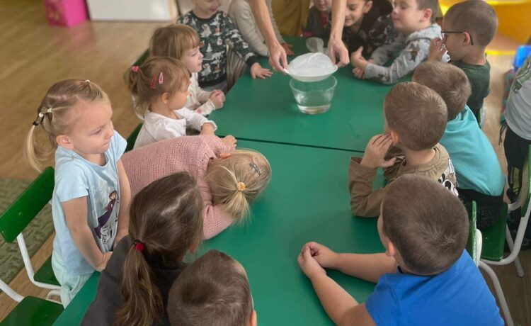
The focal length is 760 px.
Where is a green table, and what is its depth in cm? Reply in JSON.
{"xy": [295, 125], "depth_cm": 277.6}
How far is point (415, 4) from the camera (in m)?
3.079
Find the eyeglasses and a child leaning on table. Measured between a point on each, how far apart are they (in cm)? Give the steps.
Eyeglasses: pixel (457, 32), depth: about 283.5 cm
Child leaning on table: pixel (81, 179), depth: about 227.3 cm
Gap across the image: about 138.1 cm
Depth gap = 283.5 - 227.3 = 56.2 cm
Straight-line distance = sqrt(gap across the image^2 + depth gap^2) = sqrt(138.1^2 + 56.2^2) = 149.1 cm
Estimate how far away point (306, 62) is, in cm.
291.4
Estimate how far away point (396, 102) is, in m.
2.341
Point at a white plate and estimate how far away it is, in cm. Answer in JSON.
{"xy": [312, 77], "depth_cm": 282.3}
